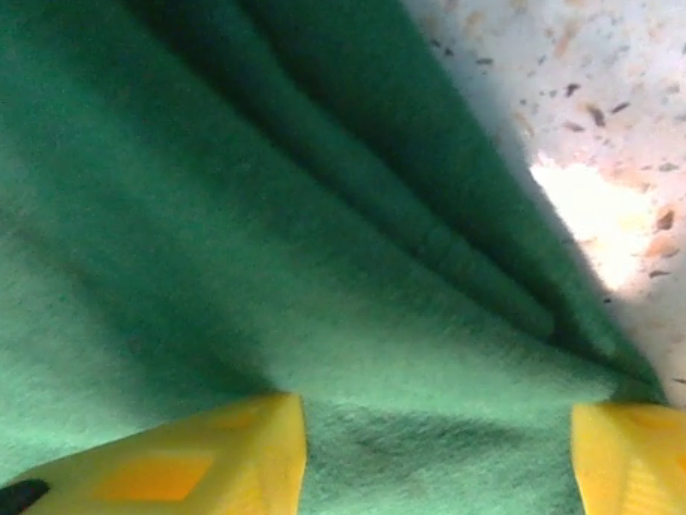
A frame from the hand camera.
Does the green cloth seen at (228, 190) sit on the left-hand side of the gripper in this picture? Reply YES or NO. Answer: YES.
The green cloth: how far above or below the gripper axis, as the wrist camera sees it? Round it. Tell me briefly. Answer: 4 cm up relative to the gripper axis.
